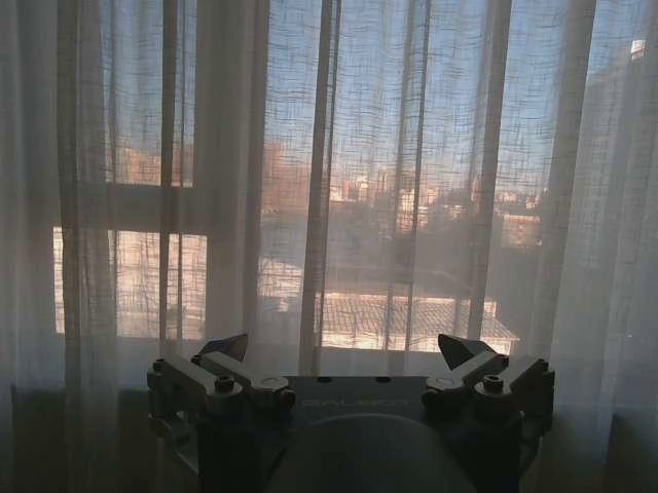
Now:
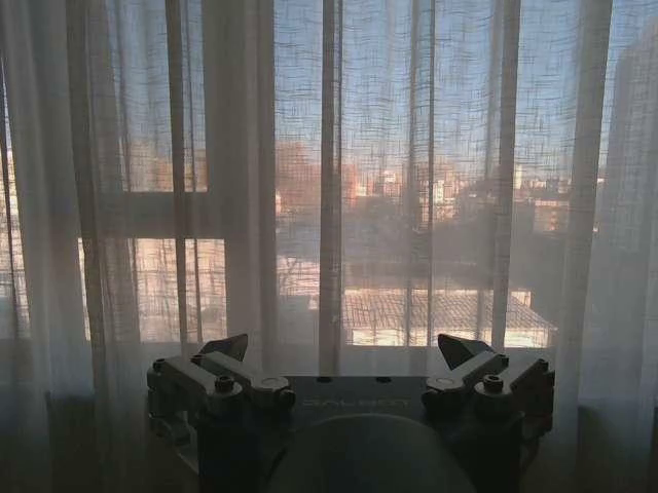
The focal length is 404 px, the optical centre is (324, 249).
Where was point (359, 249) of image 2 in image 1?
[343, 252]
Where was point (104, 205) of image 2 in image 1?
[86, 195]
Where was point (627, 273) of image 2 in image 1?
[594, 288]
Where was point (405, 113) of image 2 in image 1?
[395, 122]
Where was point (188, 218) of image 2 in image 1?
[174, 212]
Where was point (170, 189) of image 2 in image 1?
[156, 182]
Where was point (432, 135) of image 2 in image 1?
[420, 145]
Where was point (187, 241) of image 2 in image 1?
[172, 236]
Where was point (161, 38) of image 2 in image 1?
[156, 30]
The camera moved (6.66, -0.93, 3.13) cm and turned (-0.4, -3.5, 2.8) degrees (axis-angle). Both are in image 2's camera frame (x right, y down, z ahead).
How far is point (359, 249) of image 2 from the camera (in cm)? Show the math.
In image 1: (343, 252)
Lens distortion: small
Corrected for the turn = (343, 252) rotated by (0.4, 3.5, -2.8) degrees = (368, 248)
Disparity in x = 368 - 359 = 9 px, too small to triangulate
Depth by eye: about 283.2 cm
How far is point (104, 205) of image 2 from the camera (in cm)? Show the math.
In image 1: (86, 195)
Lens distortion: small
Corrected for the turn = (86, 195) rotated by (0.4, 3.5, -2.8) degrees = (116, 205)
Disparity in x = 116 - 104 = 12 px
Pixels from centre = 116 - 324 = -208 px
Depth = (focal length * move right - pixels from centre * move ahead) / disparity = (404 * 6.66 - (-208) * 3.13) / 12 = (2690.64 - (-651.04)) / 12 = 3341.68 / 12 = 278.5 cm
